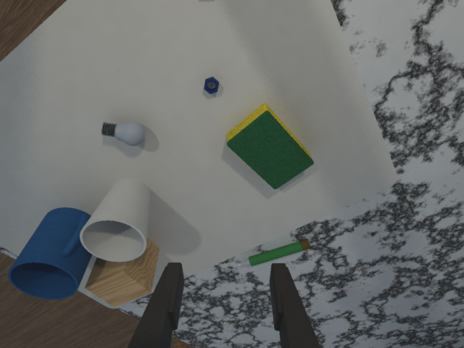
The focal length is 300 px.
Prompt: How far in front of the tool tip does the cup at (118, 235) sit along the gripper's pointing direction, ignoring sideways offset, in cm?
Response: Approximately 20.1 cm.

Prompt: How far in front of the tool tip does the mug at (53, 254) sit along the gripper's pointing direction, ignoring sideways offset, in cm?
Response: Approximately 16.8 cm.

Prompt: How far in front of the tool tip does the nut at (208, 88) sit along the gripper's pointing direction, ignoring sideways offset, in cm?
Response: Approximately 25.8 cm.

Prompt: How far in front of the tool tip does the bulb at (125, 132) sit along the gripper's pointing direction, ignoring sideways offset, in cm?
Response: Approximately 23.1 cm.

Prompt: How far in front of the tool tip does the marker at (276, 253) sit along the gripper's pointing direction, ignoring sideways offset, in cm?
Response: Approximately 25.5 cm.

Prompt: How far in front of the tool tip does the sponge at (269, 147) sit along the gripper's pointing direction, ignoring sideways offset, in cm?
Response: Approximately 23.7 cm.

